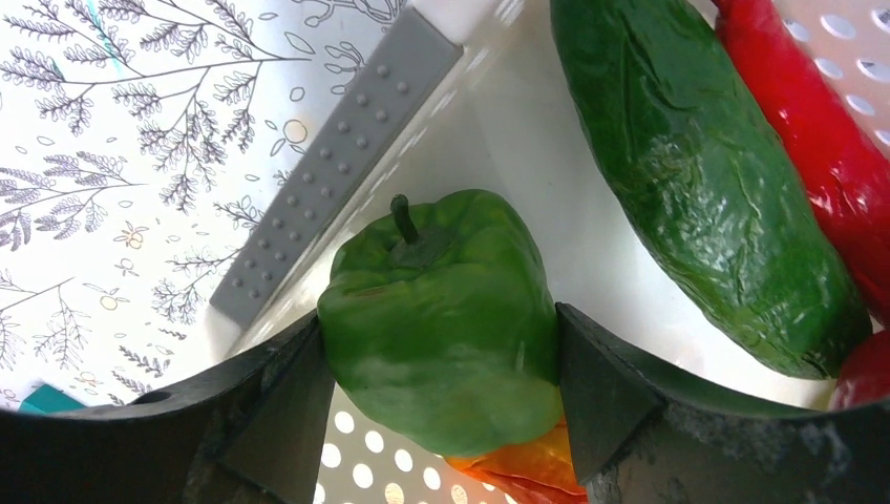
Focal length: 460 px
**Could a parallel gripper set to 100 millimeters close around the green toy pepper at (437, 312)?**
Yes.

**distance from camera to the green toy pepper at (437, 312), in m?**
0.114 meters.

